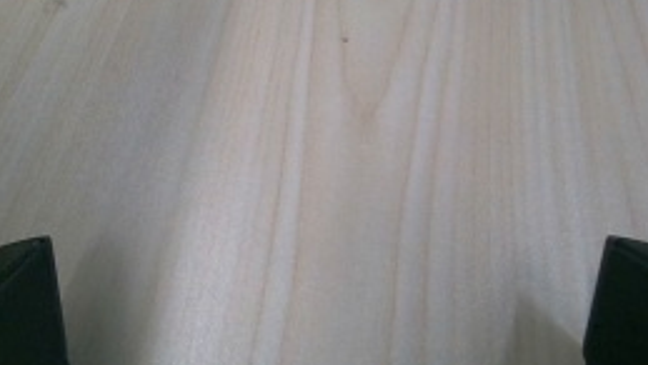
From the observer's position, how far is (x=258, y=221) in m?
0.109

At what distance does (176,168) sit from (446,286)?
0.060m

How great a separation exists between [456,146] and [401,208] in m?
0.021

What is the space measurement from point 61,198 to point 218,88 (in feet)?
0.140

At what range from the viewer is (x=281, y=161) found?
0.117 metres

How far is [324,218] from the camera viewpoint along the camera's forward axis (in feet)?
0.363

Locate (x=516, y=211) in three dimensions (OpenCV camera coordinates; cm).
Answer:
(3.9, 0.6, 11.6)

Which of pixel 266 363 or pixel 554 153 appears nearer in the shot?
pixel 266 363

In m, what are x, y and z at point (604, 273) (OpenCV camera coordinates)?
(0.041, 0.013, 0.082)

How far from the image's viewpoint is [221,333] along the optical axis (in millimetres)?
96

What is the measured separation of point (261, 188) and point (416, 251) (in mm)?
34

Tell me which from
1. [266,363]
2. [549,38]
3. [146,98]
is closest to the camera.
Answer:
[266,363]

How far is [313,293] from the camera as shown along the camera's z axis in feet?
0.334

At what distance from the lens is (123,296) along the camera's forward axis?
0.097 metres

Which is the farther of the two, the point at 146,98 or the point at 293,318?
the point at 146,98

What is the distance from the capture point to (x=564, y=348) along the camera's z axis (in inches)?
4.01

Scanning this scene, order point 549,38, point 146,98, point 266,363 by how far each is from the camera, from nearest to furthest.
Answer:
point 266,363
point 146,98
point 549,38

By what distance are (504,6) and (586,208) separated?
5.9cm

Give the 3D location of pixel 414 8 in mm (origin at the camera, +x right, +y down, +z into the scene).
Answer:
(22, -44, 145)

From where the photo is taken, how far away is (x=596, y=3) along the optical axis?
15.2 cm

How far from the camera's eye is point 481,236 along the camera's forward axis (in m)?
0.112

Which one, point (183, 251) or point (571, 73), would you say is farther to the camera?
point (571, 73)

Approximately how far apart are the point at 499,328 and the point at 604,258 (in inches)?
1.07
